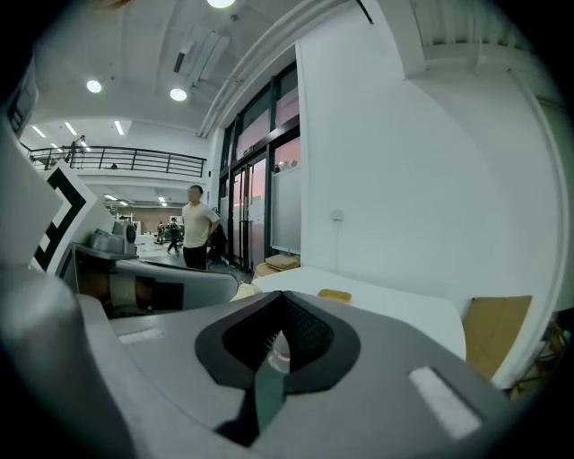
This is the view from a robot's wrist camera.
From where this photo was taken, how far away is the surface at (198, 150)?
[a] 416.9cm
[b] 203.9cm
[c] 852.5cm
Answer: [a]
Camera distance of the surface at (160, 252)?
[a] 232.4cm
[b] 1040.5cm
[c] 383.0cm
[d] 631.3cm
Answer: [c]
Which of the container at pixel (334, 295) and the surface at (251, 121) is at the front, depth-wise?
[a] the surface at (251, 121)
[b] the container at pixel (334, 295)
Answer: [b]
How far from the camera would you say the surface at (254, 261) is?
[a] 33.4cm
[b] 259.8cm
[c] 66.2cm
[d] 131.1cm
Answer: [b]
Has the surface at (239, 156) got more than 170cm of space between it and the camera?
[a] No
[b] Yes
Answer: [b]
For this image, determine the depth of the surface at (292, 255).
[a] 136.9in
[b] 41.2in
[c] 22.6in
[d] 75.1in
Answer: [d]
